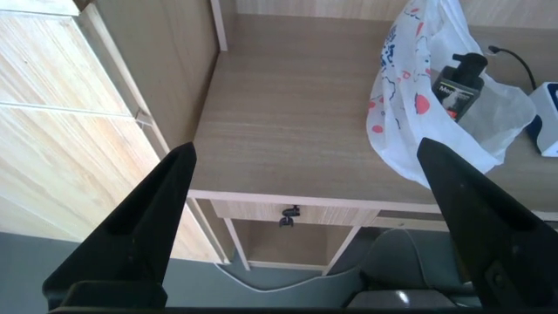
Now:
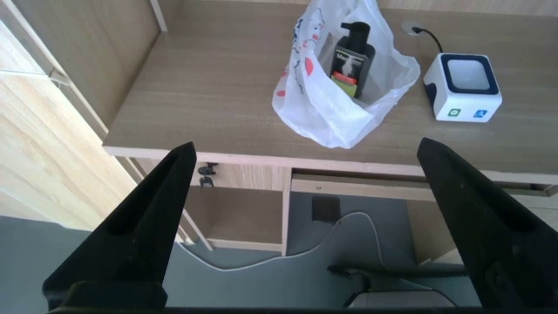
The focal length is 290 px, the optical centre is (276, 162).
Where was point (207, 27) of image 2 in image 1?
[269, 46]
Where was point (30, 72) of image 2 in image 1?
[114, 114]
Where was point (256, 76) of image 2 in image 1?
[335, 104]
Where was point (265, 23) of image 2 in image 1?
[330, 41]
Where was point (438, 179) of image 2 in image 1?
on the gripper
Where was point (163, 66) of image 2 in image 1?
[230, 92]
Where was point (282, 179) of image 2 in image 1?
[365, 218]
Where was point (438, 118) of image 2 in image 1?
[544, 153]
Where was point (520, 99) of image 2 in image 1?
out of view
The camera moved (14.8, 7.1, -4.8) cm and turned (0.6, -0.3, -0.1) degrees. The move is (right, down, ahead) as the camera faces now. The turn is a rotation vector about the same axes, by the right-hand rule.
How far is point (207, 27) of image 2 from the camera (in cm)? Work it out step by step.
In image 1: (269, 46)
Lens distortion: small
Corrected for the turn = (269, 46) rotated by (-0.6, 0.3, 0.1) degrees = (271, 50)
Disparity in x = 271 − 207 = 64 px
Pixels from centre = 271 − 276 = -5 px
Depth = (focal length × move right − pixels from centre × move ahead) ÷ disparity = (290 × 14.8 − (-5) × (-4.8)) ÷ 64 = (4292 − 24) ÷ 64 = 4268 ÷ 64 = 66.7 cm
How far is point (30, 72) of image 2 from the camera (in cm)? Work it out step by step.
In image 1: (114, 114)
Lens distortion: small
Corrected for the turn = (114, 114) rotated by (-0.6, 0.3, 0.1) degrees = (116, 117)
Disparity in x = 116 − 30 = 86 px
Pixels from centre = 116 − 276 = -160 px
Depth = (focal length × move right − pixels from centre × move ahead) ÷ disparity = (290 × 14.8 − (-160) × (-4.8)) ÷ 86 = (4292 − 768) ÷ 86 = 3524 ÷ 86 = 41.0 cm
